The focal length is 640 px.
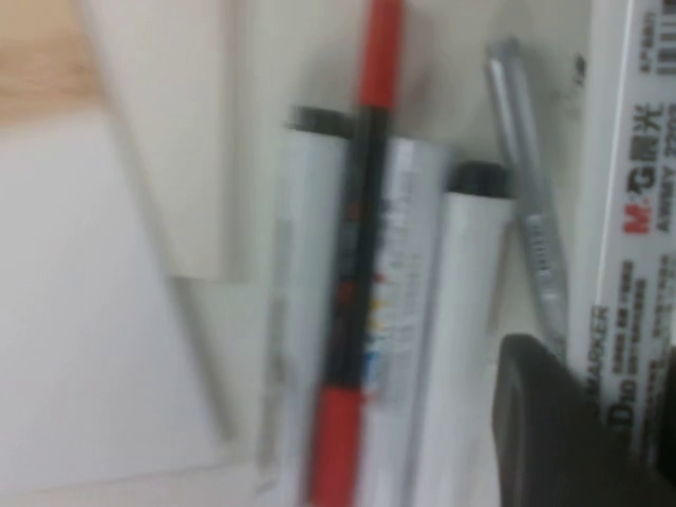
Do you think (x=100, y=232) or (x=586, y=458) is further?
(x=100, y=232)

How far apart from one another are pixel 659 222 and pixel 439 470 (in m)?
0.13

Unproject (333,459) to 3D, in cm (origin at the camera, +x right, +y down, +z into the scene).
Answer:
(0.1, 6.0, 19.2)

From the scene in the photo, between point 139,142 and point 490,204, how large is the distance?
0.11m

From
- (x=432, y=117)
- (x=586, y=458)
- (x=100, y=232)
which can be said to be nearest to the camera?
(x=586, y=458)

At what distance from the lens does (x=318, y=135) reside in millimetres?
177

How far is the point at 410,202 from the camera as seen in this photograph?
181mm

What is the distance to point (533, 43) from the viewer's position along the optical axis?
178 mm

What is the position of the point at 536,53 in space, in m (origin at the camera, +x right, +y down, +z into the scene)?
(0.057, -0.058, 0.179)

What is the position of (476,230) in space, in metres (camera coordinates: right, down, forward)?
(0.041, -0.008, 0.178)

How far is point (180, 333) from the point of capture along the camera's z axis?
0.687ft

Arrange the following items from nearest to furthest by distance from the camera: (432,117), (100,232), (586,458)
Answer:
(586,458) < (432,117) < (100,232)

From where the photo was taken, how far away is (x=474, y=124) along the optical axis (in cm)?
17.9

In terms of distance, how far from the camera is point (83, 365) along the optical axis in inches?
8.53

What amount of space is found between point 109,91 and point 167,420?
10.9cm

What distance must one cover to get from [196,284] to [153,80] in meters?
0.06

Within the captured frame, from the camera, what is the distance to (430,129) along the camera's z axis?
0.18 meters

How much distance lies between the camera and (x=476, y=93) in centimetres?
18.0

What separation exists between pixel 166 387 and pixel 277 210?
0.07m

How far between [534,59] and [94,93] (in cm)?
13.0

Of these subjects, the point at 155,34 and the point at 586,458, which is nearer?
the point at 586,458

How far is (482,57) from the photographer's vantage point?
180 mm
